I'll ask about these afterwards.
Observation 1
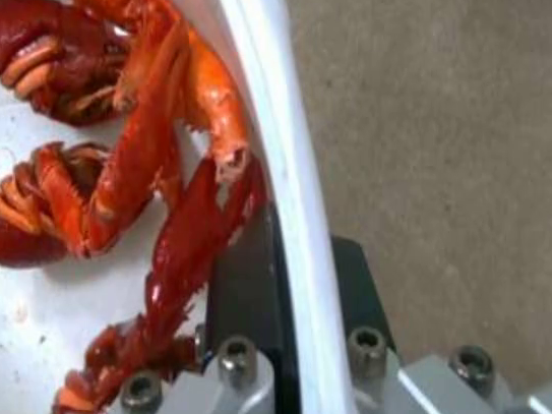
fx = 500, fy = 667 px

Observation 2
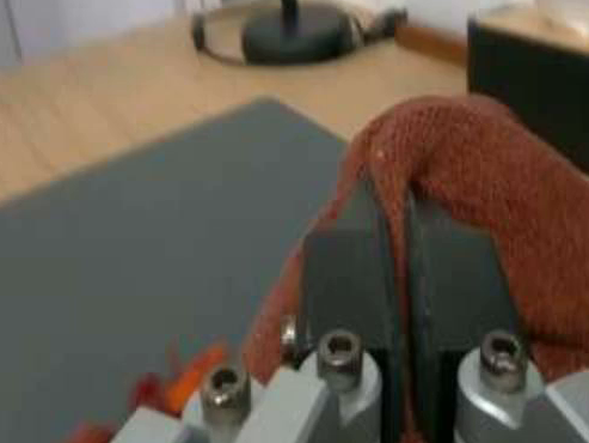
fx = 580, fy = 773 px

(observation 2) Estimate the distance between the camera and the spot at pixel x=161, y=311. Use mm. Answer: approx. 377mm
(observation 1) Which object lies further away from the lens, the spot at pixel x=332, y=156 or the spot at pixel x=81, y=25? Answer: the spot at pixel x=332, y=156
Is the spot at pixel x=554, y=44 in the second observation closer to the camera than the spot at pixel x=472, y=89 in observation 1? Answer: yes
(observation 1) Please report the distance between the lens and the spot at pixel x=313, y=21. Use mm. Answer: approx. 731mm
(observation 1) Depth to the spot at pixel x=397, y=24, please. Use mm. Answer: approx. 685mm
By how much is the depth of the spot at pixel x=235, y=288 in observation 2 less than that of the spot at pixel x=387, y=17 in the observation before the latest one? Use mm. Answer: 301mm
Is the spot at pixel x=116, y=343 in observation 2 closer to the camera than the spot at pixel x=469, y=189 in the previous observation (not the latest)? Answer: yes
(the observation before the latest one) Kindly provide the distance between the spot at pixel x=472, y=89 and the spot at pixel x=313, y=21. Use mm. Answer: approx. 229mm
